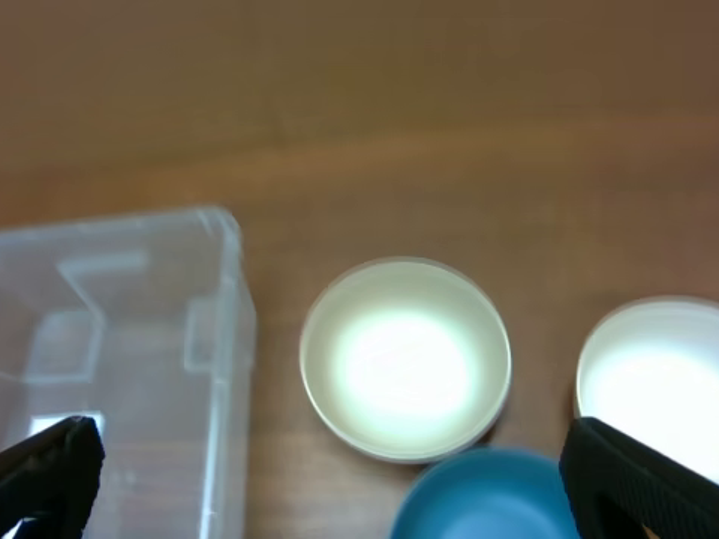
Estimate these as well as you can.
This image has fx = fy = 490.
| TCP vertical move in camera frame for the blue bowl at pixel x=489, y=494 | Down. |
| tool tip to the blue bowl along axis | 19.7 cm. |
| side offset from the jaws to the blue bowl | 12.7 cm right. |
